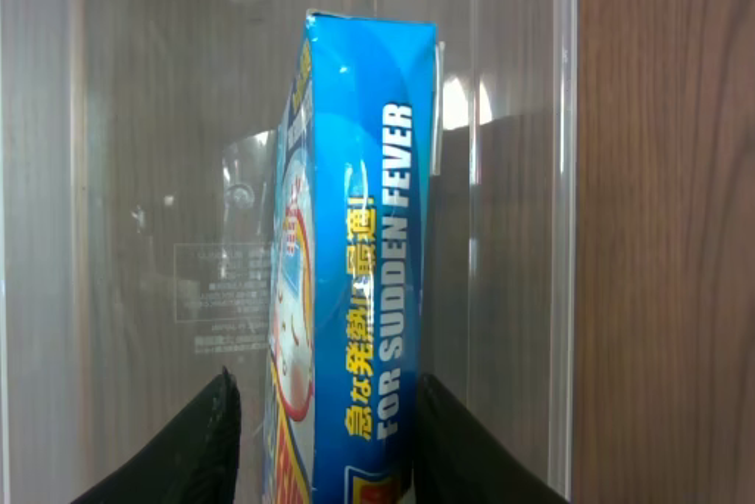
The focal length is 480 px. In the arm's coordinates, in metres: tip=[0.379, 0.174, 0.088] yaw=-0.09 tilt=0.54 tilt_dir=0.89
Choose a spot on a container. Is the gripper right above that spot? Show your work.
Container: pixel (80, 92)
Where the gripper would land: (324, 412)
Gap right in the picture: about -0.061 m
Gap up in the picture: about 0.086 m
Picture right, in the arm's axes = (cos(yaw), sin(yaw)) = (cos(-0.09), sin(-0.09)) = (0.996, -0.090)
Picture up, in the arm's axes = (-sin(yaw), cos(yaw)) = (0.090, 0.996)
Move = gap right * picture right + gap up * picture up = -0.061 * (0.996, -0.090) + 0.086 * (0.090, 0.996) = (-0.053, 0.091) m
New position = tip + move = (0.379, 0.174) + (-0.053, 0.091) = (0.326, 0.265) m
Distance to move = sqrt((-0.053)^2 + 0.091^2) = 0.105 m
Lined up (within 0.02 m)? 0.105 >= 0.02, so no
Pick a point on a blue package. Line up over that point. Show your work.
Blue package: pixel (356, 126)
Where the gripper would land: (324, 412)
Gap right in the picture: about -0.002 m
Gap up in the picture: about 0.052 m
Picture right, in the arm's axes = (cos(yaw), sin(yaw)) = (cos(-0.09), sin(-0.09)) = (0.996, -0.090)
Picture up, in the arm's axes = (-sin(yaw), cos(yaw)) = (0.090, 0.996)
Move = gap right * picture right + gap up * picture up = -0.002 * (0.996, -0.090) + 0.052 * (0.090, 0.996) = (0.003, 0.052) m
New position = tip + move = (0.379, 0.174) + (0.003, 0.052) = (0.382, 0.226) m
Distance to move = sqrt(0.003^2 + 0.052^2) = 0.052 m
Already lined up (within 0.02 m)? 0.052 >= 0.02, so no
